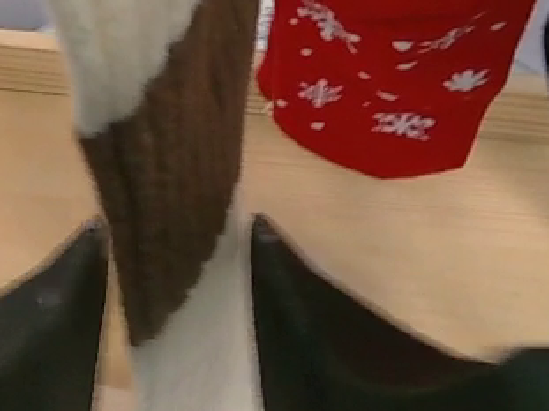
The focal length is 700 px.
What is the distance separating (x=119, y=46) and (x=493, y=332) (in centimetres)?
34.1

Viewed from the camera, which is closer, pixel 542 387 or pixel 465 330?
pixel 542 387

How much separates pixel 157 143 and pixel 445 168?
13.82 inches

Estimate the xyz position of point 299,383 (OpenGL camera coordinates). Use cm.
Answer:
(0.3, -2.2, -8.9)

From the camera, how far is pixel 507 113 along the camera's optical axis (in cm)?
44.5

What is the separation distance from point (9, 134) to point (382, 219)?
0.822ft

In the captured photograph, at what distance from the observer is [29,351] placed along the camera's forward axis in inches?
3.06

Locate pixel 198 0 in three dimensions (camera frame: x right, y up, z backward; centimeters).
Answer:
(-1.2, 3.2, -10.5)

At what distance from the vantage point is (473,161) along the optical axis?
1.487ft

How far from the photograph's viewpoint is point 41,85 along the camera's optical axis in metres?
0.465

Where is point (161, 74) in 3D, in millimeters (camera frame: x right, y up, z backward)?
(-17, 20, -105)

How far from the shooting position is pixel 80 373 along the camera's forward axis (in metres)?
0.107

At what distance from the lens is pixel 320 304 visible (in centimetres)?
10.0

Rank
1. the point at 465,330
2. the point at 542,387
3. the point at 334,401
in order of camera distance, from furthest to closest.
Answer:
1. the point at 465,330
2. the point at 334,401
3. the point at 542,387

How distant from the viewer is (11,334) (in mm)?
83

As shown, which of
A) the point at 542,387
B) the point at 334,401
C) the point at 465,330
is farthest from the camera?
the point at 465,330

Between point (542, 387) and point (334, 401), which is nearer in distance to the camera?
point (542, 387)

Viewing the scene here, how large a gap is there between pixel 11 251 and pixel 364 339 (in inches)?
14.27

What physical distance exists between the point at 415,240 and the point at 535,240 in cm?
6.8

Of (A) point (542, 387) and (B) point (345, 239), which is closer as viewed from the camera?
(A) point (542, 387)

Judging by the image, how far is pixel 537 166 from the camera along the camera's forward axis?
1.486ft

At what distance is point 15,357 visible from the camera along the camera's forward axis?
7.5cm
